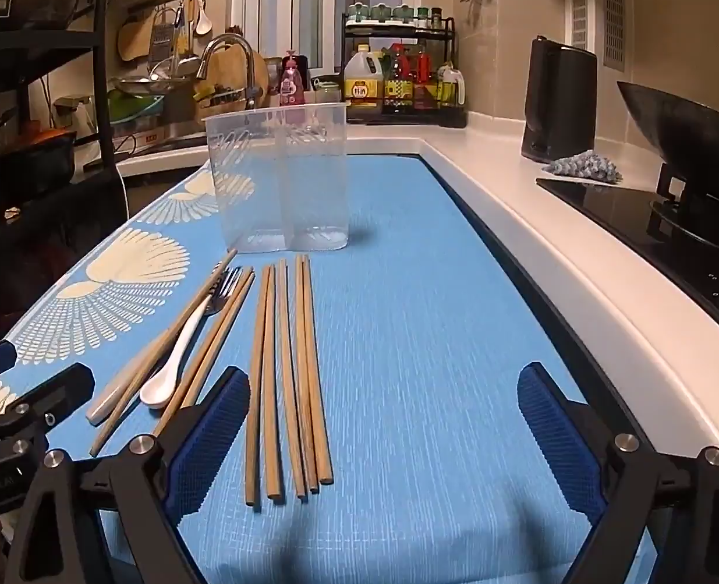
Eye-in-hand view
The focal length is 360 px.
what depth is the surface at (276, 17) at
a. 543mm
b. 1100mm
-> b. 1100mm
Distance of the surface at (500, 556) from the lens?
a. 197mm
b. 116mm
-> b. 116mm
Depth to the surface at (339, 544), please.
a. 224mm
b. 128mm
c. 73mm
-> b. 128mm
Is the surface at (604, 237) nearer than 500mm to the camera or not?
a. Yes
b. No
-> a. Yes
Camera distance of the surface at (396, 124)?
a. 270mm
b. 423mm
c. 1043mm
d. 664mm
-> c. 1043mm
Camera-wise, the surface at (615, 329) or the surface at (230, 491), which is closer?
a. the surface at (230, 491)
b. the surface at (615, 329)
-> a. the surface at (230, 491)
